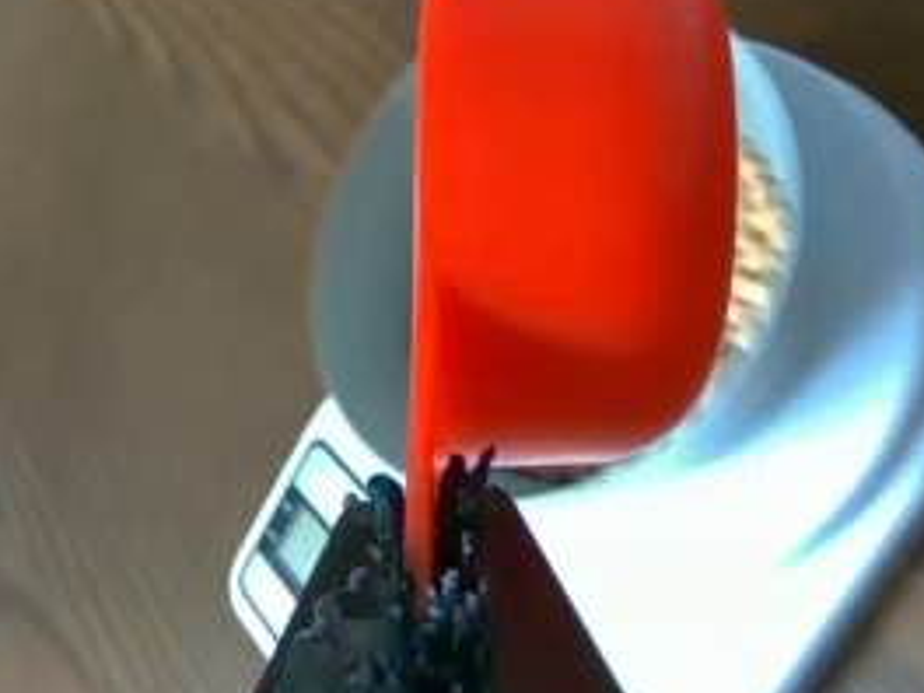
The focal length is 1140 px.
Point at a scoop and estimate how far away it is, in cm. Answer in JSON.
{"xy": [572, 113], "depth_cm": 9.8}
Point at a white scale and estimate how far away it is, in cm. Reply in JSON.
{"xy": [729, 544], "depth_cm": 24.2}
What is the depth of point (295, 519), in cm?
34.2
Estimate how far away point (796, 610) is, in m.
0.242
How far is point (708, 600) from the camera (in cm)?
25.2
